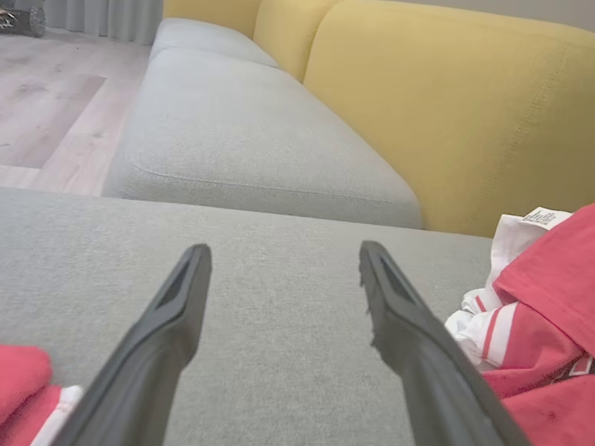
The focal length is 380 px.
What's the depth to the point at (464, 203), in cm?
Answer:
70.3 cm
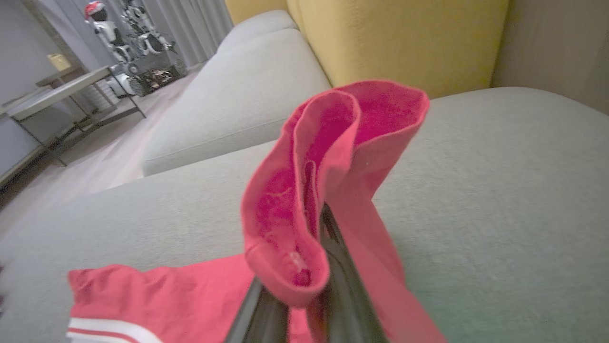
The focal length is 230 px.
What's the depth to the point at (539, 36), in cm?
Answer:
37.4 cm
